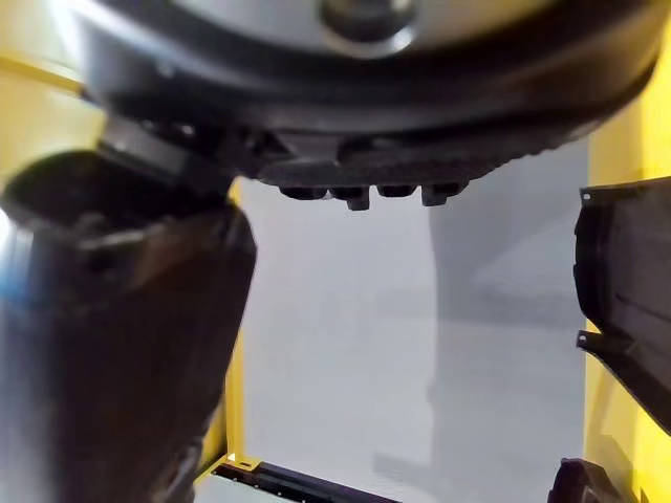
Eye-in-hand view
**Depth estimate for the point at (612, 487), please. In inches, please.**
11.1 inches or so.

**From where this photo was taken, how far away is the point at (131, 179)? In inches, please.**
The camera is 1.8 inches from the point at (131, 179).

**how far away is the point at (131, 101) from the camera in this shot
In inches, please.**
Close to 1.9 inches.

